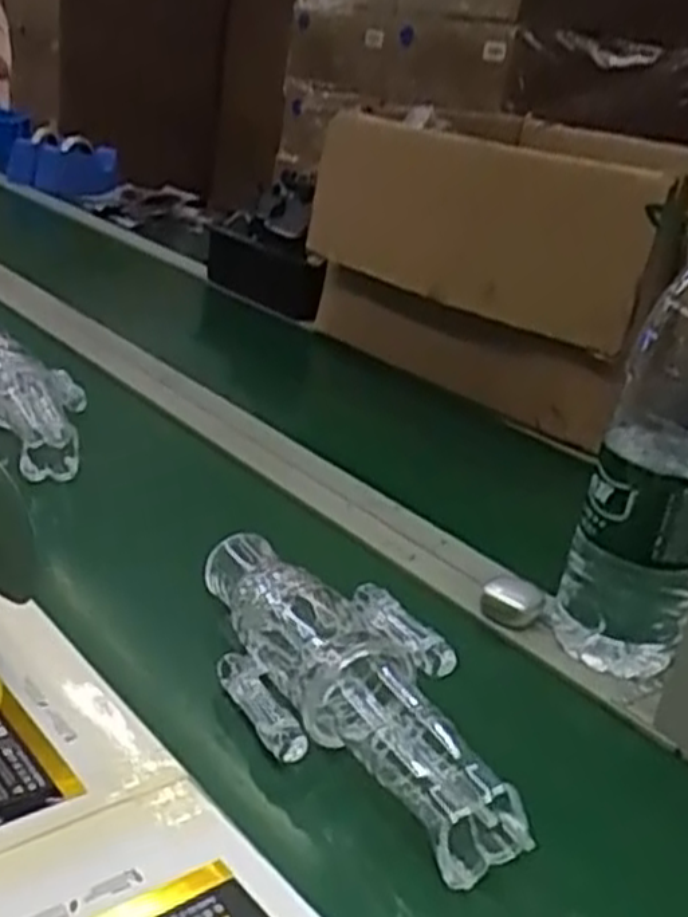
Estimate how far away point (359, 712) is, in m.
0.603
